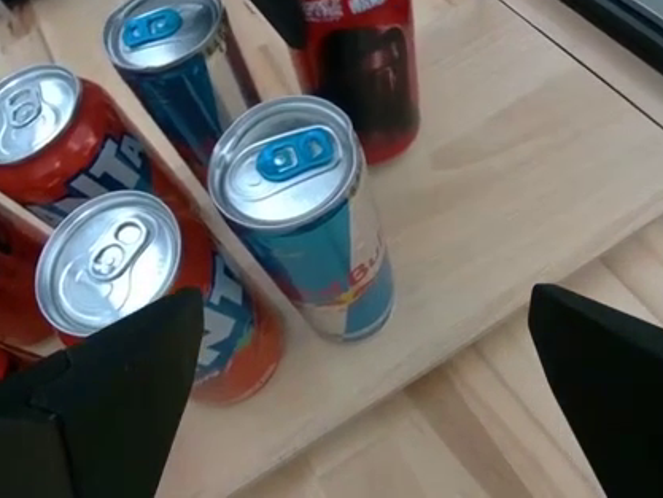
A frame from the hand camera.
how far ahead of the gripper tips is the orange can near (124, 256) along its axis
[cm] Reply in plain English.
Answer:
For the fingertips to be even with the orange can near (124, 256), the arm must advance 6.6 centimeters.
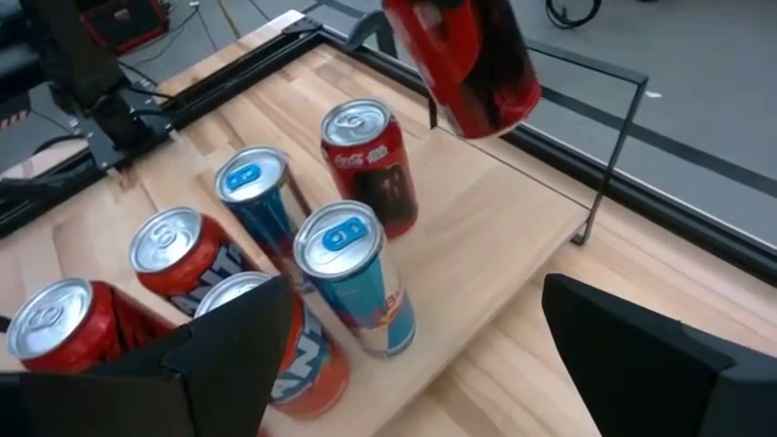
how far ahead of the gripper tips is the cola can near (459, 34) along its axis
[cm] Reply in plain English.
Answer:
For the fingertips to be even with the cola can near (459, 34), the arm must advance 14.7 centimeters.
